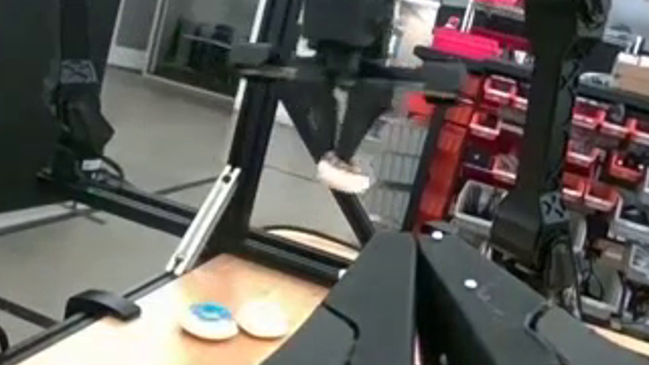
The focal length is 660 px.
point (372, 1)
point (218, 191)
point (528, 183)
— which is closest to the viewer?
point (372, 1)

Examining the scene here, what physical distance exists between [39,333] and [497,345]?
0.55m

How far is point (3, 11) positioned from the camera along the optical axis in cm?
252.8

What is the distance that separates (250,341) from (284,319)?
0.204 feet

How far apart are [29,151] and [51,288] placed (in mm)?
740

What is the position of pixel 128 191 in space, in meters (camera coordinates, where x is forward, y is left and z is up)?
(0.898, 0.263, -0.011)

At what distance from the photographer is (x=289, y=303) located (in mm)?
719

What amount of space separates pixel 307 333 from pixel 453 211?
94.34 inches

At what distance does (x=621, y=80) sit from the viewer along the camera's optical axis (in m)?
2.14

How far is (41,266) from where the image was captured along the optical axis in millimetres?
2642

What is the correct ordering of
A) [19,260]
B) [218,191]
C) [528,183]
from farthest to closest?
[19,260], [218,191], [528,183]

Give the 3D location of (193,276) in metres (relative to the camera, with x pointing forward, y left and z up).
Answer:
(0.727, 0.141, -0.101)

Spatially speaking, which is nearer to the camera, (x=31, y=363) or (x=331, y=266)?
(x=31, y=363)

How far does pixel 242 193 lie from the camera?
0.81 m

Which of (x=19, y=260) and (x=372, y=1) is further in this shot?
(x=19, y=260)

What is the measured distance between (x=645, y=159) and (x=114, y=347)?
198.6cm

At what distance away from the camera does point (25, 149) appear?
113.52 inches

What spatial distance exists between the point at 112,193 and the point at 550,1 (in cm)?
60.0

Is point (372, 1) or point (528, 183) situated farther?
point (528, 183)

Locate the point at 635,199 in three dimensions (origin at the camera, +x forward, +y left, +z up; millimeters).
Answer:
(2115, -1018, -56)

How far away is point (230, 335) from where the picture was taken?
60.9 cm

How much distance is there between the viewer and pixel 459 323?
7.4cm

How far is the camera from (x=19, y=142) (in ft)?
9.31
